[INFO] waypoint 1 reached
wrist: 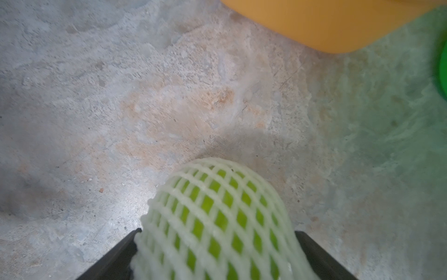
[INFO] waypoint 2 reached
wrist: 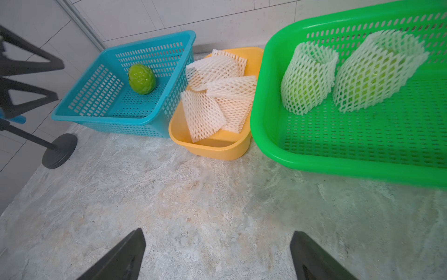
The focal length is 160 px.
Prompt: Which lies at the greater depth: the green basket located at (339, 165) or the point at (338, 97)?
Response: point at (338, 97)

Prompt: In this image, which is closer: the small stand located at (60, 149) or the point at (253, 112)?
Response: point at (253, 112)

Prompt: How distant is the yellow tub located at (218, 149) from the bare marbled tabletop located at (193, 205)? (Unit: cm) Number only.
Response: 11.4

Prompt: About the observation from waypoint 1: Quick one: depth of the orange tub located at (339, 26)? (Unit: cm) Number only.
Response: 8.8

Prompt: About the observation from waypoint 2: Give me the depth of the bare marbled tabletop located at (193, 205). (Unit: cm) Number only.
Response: 29.2

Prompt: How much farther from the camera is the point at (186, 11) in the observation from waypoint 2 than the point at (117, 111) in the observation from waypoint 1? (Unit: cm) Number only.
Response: 32.1

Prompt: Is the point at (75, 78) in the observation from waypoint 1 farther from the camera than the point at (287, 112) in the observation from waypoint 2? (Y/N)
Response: N

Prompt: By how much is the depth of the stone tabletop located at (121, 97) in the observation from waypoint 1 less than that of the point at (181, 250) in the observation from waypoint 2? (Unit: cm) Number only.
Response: 13.5

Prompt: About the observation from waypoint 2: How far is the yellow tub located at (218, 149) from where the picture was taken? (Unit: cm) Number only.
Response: 25.3

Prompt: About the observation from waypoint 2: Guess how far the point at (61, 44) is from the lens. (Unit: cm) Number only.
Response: 56.0

